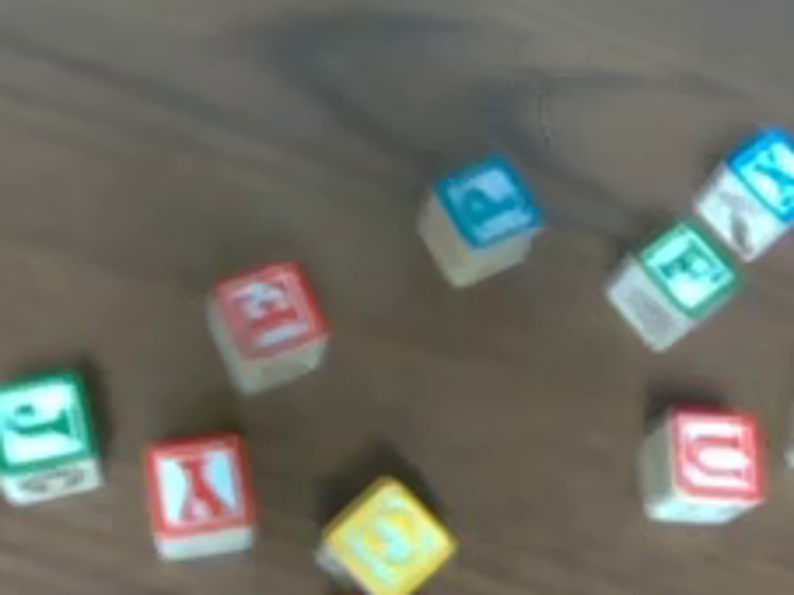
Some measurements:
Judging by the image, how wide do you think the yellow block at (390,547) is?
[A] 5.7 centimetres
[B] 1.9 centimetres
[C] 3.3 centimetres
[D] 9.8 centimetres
[C]
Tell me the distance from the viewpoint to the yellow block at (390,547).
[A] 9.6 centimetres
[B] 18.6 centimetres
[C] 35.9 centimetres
[C]
